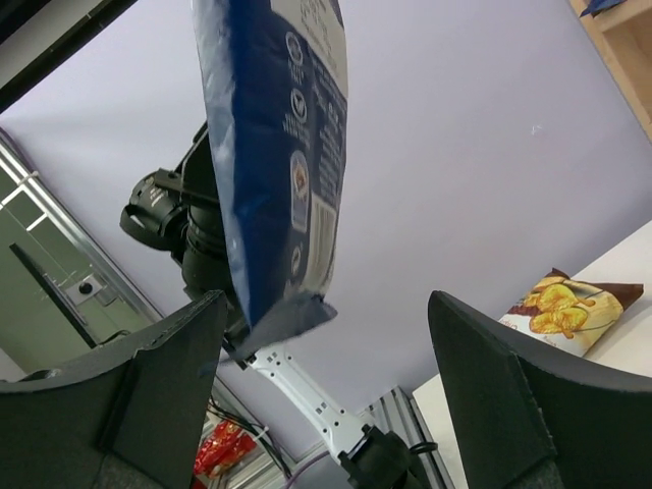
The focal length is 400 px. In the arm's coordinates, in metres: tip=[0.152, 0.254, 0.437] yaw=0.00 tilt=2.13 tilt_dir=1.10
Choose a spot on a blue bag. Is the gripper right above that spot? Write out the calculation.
Blue bag: pixel (272, 55)
Where the gripper would land: (325, 300)
Error right in the picture ≈ 0.036 m (as if seen from straight overhead; perspective puts the point's pixel left of the landing spot)
Error up in the picture ≈ -0.020 m (as if seen from straight overhead; perspective puts the point's pixel above the landing spot)
Picture right, in the arm's axes = (cos(yaw), sin(yaw)) = (cos(0.00), sin(0.00)) = (1.000, 0.000)
Picture up, in the arm's axes = (-sin(yaw), cos(yaw)) = (0.000, 1.000)
Move = error right · picture right + error up · picture up = 0.036 · (1.000, 0.000) + (-0.020) · (0.000, 1.000) = (0.036, -0.020) m
New position = tip + move = (0.152, 0.254) + (0.036, -0.020) = (0.188, 0.234) m
Length of the move = √(0.036² + (-0.020)²) = 0.041 m
Lined up (within 0.02 m)? 0.041 ≥ 0.02, so no
